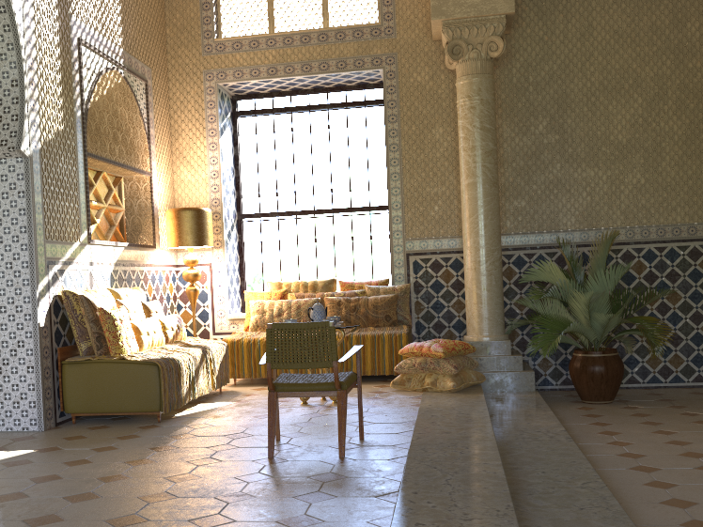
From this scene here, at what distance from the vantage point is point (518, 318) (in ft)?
44.2

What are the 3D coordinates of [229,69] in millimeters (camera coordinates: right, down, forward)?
(-2058, -3263, 14090)

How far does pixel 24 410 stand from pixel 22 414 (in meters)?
0.07

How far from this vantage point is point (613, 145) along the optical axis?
1335 cm

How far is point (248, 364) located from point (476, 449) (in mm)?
5833

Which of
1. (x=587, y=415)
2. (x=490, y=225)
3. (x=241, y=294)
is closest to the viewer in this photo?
(x=587, y=415)

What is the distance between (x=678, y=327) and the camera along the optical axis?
43.3 ft

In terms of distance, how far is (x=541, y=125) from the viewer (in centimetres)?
1348

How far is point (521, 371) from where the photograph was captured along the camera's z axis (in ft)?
40.2

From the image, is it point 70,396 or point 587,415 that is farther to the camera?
point 587,415

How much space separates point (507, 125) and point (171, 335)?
630cm

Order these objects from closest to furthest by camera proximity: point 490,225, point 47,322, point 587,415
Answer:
point 47,322 < point 587,415 < point 490,225

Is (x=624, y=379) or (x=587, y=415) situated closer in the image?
(x=587, y=415)

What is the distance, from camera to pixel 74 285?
33.5 ft

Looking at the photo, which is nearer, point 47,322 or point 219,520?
point 219,520

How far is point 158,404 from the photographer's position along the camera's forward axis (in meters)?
9.40

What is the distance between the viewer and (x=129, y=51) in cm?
1248

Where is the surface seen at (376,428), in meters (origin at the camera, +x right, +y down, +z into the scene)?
(0.26, 1.72, 8.61)

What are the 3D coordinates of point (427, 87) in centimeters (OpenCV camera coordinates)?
(122, -284, 1370)

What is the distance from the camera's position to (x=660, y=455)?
8588 mm

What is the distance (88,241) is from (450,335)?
19.7 ft

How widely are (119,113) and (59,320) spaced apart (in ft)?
11.8

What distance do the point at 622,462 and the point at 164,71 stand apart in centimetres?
969
